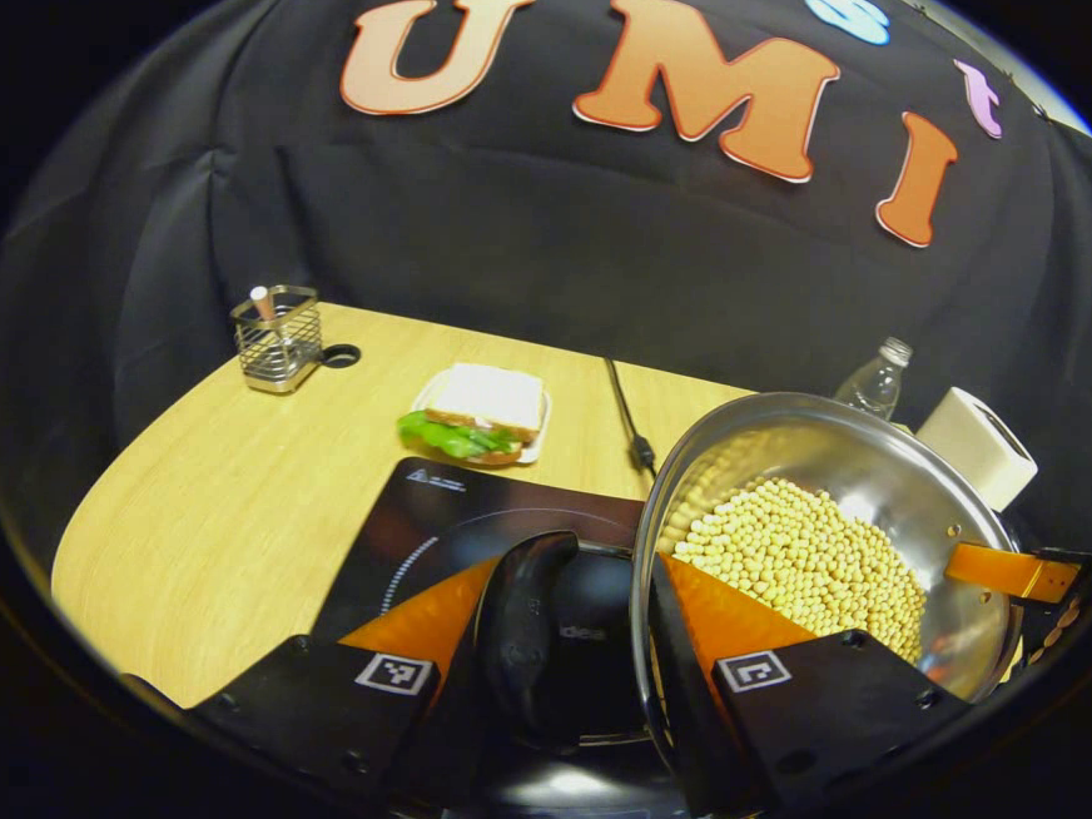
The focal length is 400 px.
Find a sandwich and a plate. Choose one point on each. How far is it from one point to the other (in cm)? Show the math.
Sandwich: at (477, 421), depth: about 36.1 cm
Plate: at (534, 448), depth: about 38.4 cm
Difference across the image: about 6.0 cm
Depth difference = 38.4 - 36.1 = 2.3 cm
Distance = sqrt(difference across the image^2 + depth difference^2) = sqrt(6.0^2 + 2.3^2) = 6.4 cm
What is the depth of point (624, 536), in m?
0.27
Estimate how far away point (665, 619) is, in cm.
8.9
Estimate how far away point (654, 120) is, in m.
0.45
